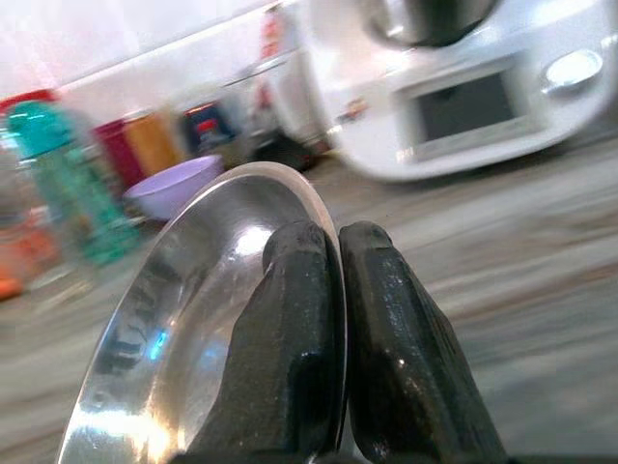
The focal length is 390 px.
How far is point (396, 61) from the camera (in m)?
0.376
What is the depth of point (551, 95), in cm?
32.1
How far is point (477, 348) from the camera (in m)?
0.185
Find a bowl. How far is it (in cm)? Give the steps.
Location: (161, 193)
Opposite edges: (140, 207), (222, 166)
Size in the image = sqrt((222 - 140)**2 + (207 - 166)**2) = 92 px
Real size ~ 12.1 cm
Depth = focal length * real size / size in the image = 390 * 12.1 / 92 = 51.3 cm
